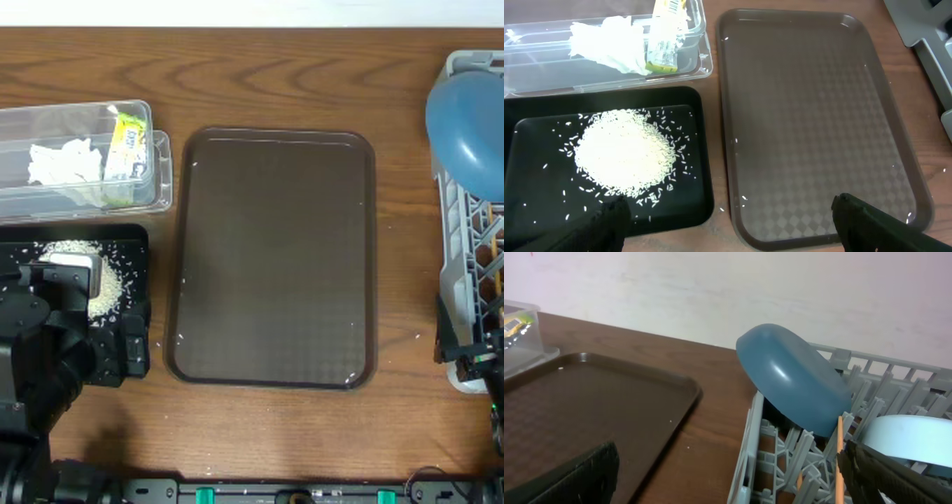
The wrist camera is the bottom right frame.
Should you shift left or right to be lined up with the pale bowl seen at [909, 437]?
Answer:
right
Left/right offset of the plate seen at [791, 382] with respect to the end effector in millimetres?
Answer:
right 76
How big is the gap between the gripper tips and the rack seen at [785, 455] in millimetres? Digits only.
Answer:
245
